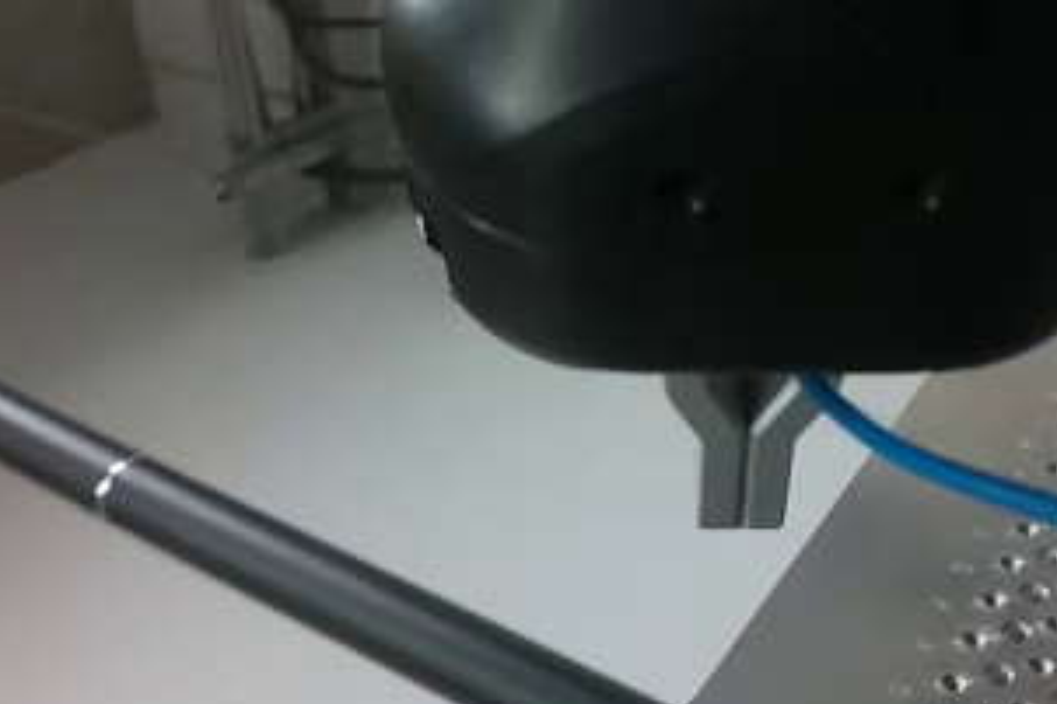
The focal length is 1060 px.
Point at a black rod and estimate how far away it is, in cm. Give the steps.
Position in the image: (533, 691)
Edges: (259, 599), (294, 530)
Apparent span = √((294 − 259)² + (599 − 530)²) = 77 px
Real span ≈ 2.7 cm
Distance from the camera = focal length × real span ÷ apparent span = 1060 × 2.7 ÷ 77 = 37.2 cm
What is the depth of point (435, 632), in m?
0.361
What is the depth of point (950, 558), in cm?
35.6
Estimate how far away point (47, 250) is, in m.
1.966
